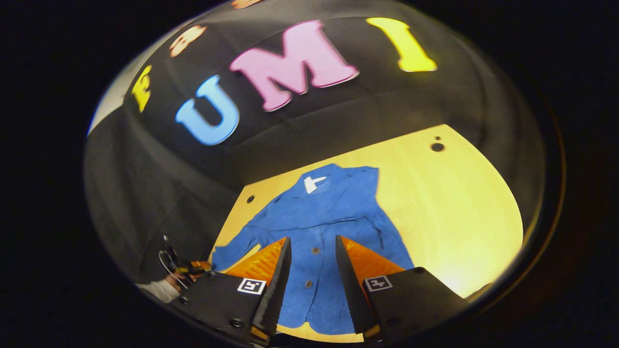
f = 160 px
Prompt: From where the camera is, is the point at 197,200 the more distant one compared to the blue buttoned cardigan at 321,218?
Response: yes

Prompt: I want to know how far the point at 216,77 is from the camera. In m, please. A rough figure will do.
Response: approx. 0.38 metres

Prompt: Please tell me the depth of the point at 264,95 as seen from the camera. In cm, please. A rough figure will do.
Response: approx. 47 centimetres

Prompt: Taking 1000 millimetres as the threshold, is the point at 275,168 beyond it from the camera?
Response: no

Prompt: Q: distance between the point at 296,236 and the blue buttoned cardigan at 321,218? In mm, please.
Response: approx. 97 millimetres

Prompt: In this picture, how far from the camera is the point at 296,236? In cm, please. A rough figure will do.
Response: approx. 42 centimetres

